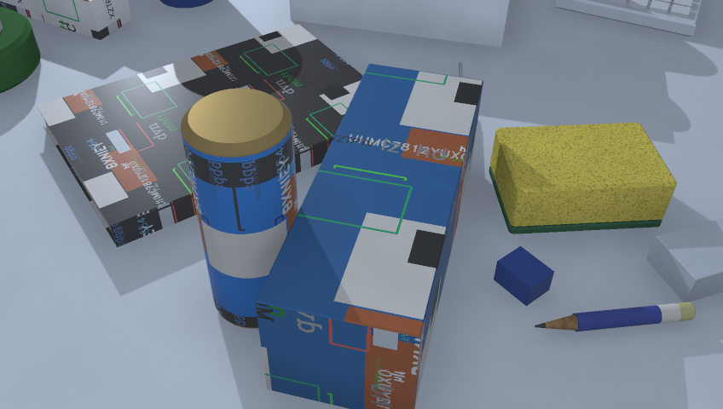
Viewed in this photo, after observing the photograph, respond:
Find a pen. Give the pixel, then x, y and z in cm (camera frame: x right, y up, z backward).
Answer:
(623,317), at (15.0, -6.5, -41.3)

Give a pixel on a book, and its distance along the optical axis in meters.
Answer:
(149, 110), 0.543 meters

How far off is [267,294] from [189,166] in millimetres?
72

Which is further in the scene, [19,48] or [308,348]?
[19,48]

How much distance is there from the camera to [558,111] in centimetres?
58.1

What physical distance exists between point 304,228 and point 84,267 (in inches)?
6.50

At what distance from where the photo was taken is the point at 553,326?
1.352ft

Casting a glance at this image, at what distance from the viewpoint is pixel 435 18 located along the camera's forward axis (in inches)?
25.60

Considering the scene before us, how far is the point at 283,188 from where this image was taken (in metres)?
0.354

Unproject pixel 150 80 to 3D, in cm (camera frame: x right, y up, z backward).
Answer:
(-16.8, 9.9, -57.3)

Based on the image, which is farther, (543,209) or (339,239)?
(543,209)

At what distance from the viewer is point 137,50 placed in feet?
2.106

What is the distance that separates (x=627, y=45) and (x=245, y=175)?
459mm

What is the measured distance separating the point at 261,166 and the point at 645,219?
0.274m

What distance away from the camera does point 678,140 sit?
0.554 m

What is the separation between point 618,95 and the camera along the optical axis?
0.598m

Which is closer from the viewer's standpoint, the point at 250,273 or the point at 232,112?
the point at 232,112

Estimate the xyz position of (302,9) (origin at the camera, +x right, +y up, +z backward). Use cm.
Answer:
(-5.6, 18.3, -67.6)

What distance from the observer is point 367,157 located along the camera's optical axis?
0.417 metres
